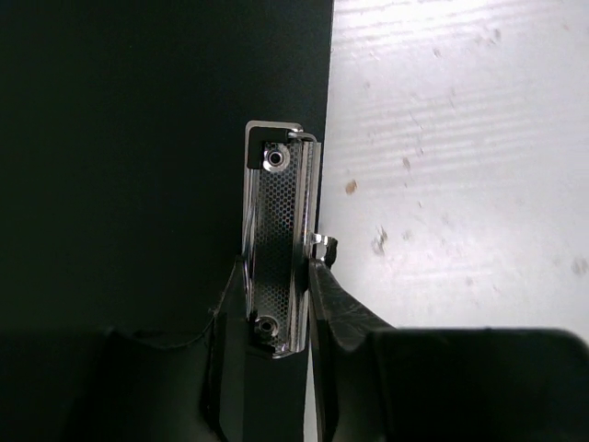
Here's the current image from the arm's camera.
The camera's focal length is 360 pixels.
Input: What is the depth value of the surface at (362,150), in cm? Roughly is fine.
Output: Roughly 15 cm from the viewpoint.
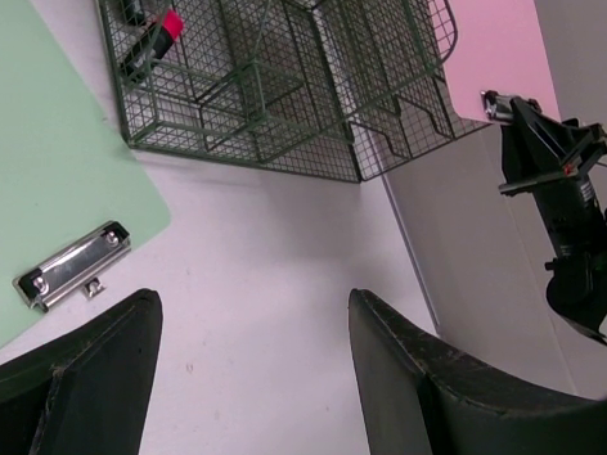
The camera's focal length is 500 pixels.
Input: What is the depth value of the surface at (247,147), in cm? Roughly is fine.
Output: Roughly 56 cm from the viewpoint.
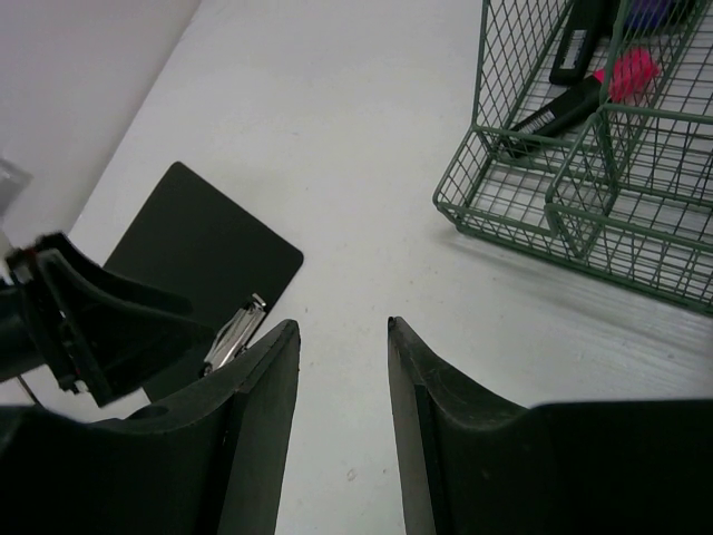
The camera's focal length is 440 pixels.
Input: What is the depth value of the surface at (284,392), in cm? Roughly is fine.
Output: Roughly 11 cm from the viewpoint.
